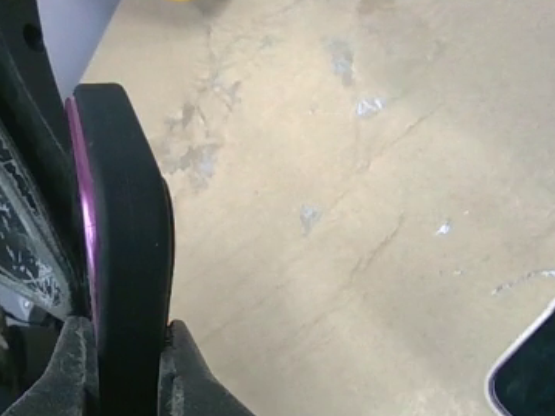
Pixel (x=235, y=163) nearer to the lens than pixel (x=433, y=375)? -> no
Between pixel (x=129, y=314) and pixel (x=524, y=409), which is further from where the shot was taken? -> pixel (x=524, y=409)
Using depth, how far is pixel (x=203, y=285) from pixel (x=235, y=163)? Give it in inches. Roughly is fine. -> about 3 inches
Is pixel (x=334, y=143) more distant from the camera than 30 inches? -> no
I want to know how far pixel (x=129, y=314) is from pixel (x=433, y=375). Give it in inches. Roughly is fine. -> about 10 inches
